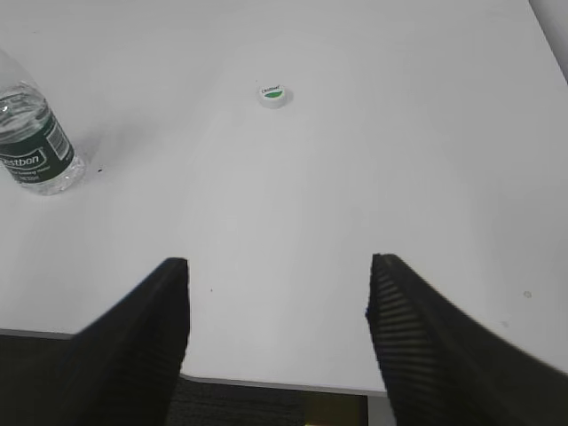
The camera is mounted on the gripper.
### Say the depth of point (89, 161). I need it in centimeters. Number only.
42.4

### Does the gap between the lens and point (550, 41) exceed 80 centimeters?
nope

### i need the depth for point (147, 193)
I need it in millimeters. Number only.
406

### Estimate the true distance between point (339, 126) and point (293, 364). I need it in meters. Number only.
0.246

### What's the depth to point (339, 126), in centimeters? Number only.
46.1

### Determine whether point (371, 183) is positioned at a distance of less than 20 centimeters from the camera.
nope

